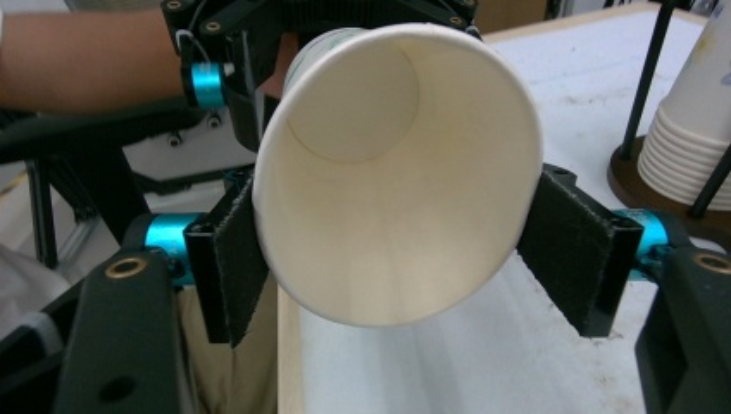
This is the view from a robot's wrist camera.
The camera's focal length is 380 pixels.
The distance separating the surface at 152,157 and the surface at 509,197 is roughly 191.4 centimeters.
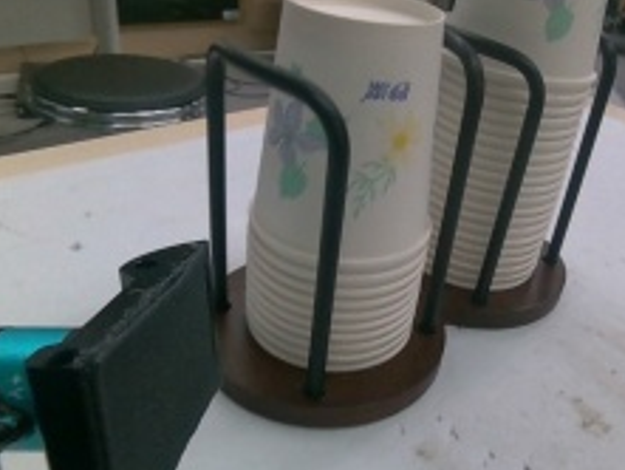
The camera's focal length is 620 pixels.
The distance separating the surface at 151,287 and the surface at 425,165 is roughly 14.5 centimeters.
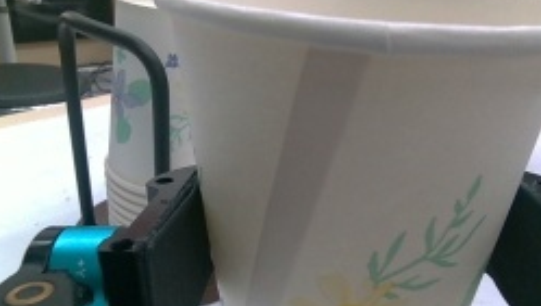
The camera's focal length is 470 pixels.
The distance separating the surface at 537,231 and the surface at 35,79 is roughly 126.5 centimeters.
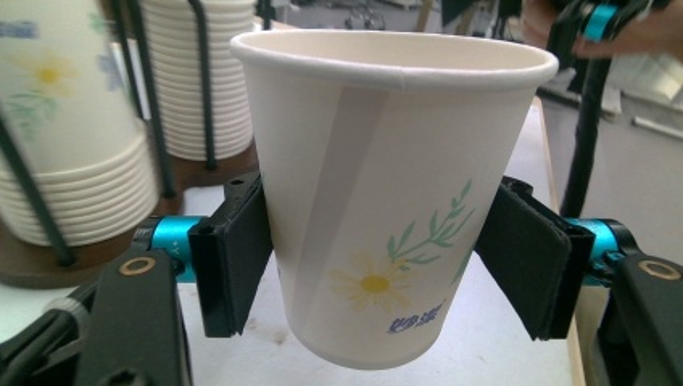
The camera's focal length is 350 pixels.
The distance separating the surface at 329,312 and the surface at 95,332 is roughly 4.4 centimeters.
